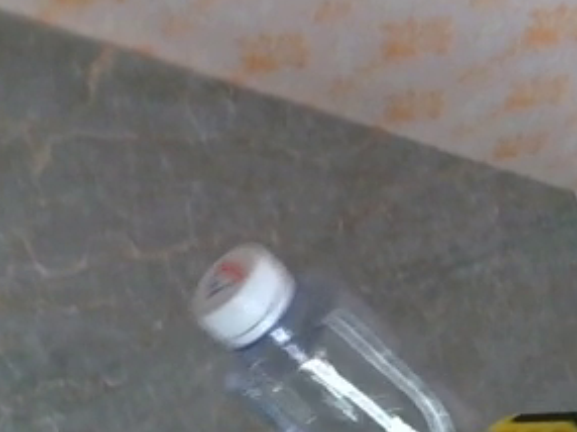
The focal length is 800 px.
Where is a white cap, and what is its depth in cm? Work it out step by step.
Location: (241, 301)
Endpoints: (207, 330), (277, 260)
Size in the image = sqrt((277 - 207)^2 + (330 - 260)^2) = 99 px
Real size ≈ 3.3 cm
Distance = focal length * real size / size in the image = 800 * 3.3 / 99 = 26.7 cm
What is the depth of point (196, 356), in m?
0.445
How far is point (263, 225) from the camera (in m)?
0.513
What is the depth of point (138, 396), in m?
0.413
